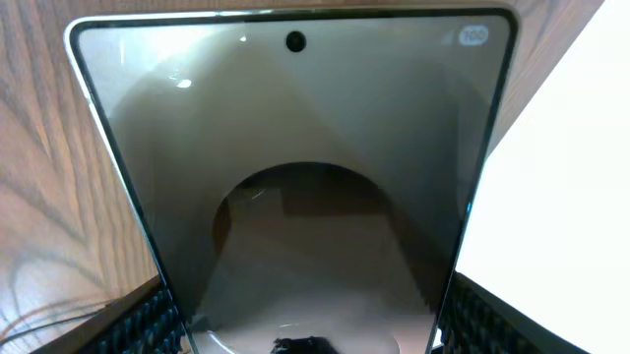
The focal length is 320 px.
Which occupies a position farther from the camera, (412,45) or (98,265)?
(98,265)

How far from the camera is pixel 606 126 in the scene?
35.4 centimetres

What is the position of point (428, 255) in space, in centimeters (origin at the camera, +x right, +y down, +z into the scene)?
(3.0, 2.1, 8.7)

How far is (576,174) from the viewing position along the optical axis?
1.273ft

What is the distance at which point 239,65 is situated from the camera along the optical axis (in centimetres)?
6.2

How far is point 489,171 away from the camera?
487mm

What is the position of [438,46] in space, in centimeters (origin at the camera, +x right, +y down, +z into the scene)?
(2.3, -2.5, 6.1)

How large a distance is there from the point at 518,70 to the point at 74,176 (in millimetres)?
461

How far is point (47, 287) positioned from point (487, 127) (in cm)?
41.9

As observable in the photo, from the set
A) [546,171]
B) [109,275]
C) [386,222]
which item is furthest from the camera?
[546,171]

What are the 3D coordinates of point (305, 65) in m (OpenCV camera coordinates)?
(-0.002, -0.022, 0.062)

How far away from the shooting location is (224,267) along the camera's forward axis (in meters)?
0.087

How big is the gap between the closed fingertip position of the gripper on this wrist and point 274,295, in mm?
12

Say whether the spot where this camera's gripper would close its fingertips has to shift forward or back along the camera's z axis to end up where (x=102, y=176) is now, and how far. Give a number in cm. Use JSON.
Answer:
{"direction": "forward", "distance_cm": 16.2}

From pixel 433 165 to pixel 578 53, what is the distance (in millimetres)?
428

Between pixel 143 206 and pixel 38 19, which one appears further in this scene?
pixel 38 19

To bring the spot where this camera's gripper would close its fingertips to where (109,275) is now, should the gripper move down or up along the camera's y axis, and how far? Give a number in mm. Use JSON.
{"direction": "down", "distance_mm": 74}

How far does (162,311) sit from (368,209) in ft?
0.203

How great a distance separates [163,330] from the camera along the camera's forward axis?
0.286 ft

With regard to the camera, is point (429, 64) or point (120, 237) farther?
point (120, 237)

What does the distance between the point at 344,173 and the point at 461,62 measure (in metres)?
0.033

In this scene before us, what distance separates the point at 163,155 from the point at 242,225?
25mm

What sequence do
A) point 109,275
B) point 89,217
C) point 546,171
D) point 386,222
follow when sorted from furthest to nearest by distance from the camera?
point 546,171 → point 109,275 → point 89,217 → point 386,222

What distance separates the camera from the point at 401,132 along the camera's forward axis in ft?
0.229

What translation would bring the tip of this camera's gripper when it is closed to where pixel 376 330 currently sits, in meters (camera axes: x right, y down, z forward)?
(0.019, 0.015, 0.005)

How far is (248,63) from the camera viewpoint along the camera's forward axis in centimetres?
6.1

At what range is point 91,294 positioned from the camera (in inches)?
13.94
